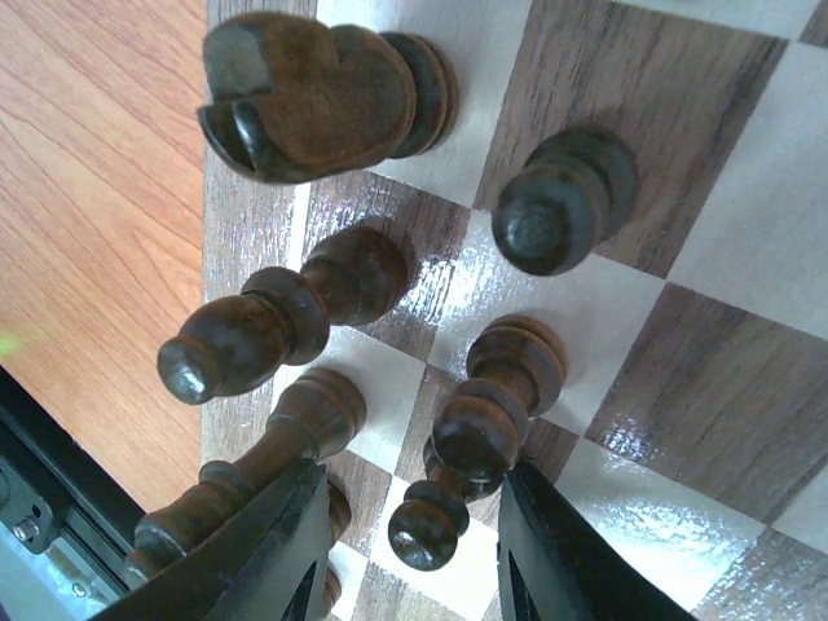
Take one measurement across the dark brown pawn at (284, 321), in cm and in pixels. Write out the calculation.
True size ≈ 1.4 cm
Opposite edges: (259, 271), (304, 362)
Size in pixels = √((304 - 259)² + (362 - 271)²) = 102 px
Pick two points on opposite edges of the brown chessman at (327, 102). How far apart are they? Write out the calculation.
True size ≈ 1.6 cm
Opposite edges: (322, 176), (334, 28)
Size in pixels = √((334 - 322)² + (176 - 28)²) = 148 px
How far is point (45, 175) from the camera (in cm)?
16.0
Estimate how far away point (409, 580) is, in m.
0.120
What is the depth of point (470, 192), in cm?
7.8
